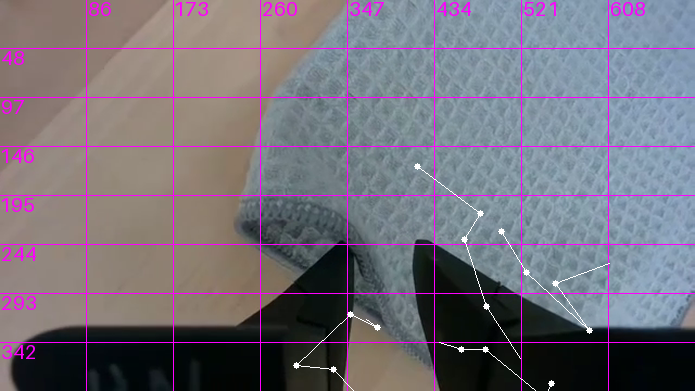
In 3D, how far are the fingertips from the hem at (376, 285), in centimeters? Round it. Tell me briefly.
2cm.
